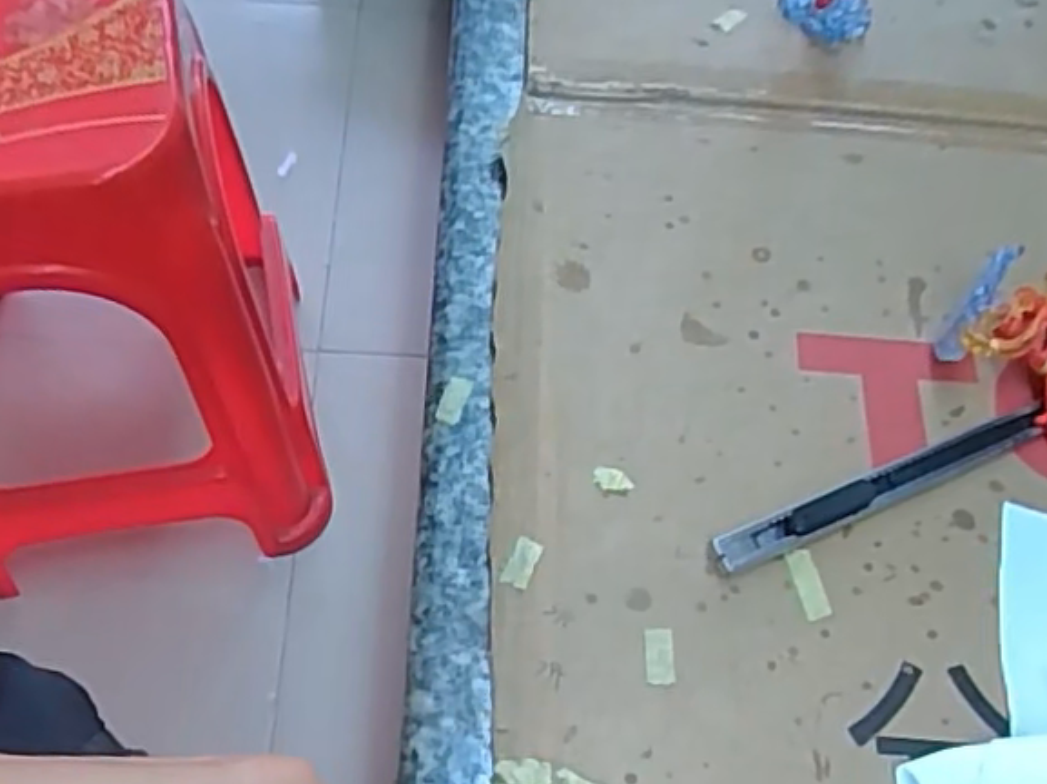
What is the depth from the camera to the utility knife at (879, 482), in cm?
30.3
